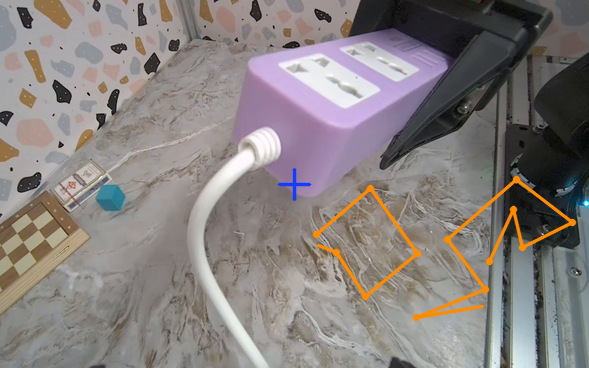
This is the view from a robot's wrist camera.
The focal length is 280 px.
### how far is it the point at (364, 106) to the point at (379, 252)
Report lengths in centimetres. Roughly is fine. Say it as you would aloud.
thirty centimetres

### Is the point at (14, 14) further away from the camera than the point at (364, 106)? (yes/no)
yes

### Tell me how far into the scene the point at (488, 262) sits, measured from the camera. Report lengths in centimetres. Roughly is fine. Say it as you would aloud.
thirty-eight centimetres

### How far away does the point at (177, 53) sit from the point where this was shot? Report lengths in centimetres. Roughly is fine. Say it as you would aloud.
seventy-nine centimetres

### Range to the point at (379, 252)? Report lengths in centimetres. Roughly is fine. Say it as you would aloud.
thirty-nine centimetres

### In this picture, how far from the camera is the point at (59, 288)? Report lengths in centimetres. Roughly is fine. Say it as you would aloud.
thirty-four centimetres

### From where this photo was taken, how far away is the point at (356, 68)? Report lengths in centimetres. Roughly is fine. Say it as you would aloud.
fourteen centimetres

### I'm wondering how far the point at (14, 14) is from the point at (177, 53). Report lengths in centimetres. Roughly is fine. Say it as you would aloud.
forty centimetres

